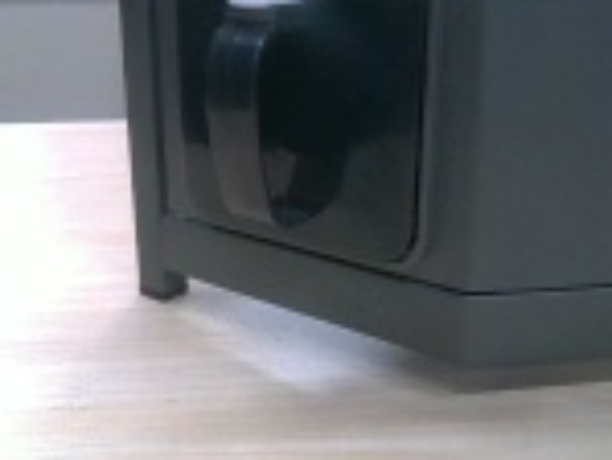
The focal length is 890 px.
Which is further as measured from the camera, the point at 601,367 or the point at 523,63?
the point at 601,367

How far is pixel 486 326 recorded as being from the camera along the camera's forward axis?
176 mm

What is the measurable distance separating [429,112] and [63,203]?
0.629ft

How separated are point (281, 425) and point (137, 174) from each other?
0.077m

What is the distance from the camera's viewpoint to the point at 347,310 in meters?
0.193

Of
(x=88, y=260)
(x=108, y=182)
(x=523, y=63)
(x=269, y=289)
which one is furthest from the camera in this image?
(x=108, y=182)

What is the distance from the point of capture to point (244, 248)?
0.208 meters

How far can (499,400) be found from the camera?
198 millimetres

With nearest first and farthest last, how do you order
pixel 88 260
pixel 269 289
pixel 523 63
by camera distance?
1. pixel 523 63
2. pixel 269 289
3. pixel 88 260

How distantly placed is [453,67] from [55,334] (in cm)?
12.0

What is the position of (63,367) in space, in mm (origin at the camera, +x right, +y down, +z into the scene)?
(-56, 31, 205)

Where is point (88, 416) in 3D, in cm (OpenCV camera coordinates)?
(-4.5, 3.8, 18.4)

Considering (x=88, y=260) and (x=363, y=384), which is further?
(x=88, y=260)

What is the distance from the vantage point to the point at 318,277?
0.641ft

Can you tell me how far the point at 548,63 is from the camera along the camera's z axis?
6.36 inches

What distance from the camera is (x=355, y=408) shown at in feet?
0.632

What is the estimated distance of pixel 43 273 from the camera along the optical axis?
0.259 m

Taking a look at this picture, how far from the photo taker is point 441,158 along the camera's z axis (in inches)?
6.58

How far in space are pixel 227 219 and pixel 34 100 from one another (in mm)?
1494

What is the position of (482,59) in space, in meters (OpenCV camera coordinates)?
(0.031, -0.030, 0.158)

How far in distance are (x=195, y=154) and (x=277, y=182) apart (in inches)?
1.41
